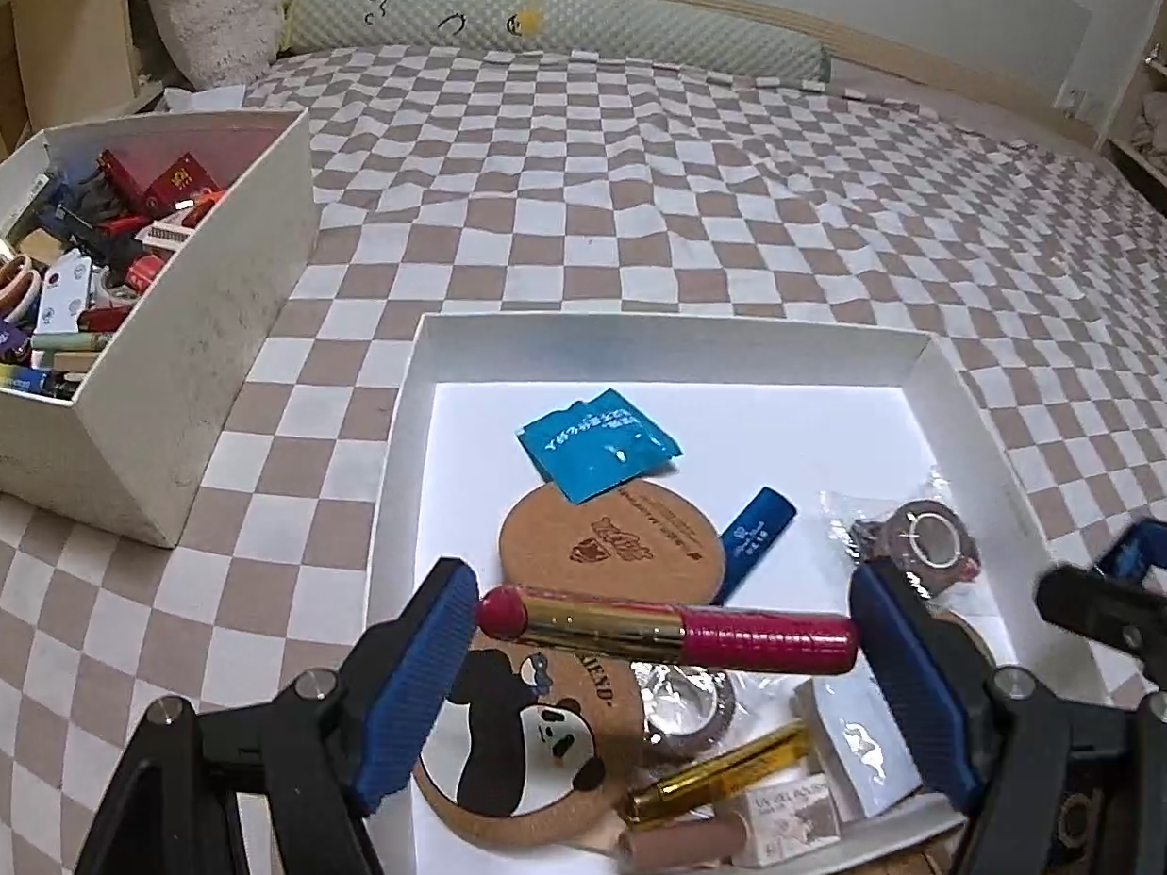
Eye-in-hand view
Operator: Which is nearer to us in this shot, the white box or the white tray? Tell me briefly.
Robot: Should be the white box.
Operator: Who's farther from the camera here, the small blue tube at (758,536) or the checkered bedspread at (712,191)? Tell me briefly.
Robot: Probably the checkered bedspread.
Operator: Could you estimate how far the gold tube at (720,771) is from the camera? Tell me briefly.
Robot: Depth: 183 millimetres.
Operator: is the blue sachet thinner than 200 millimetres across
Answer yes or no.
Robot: Yes
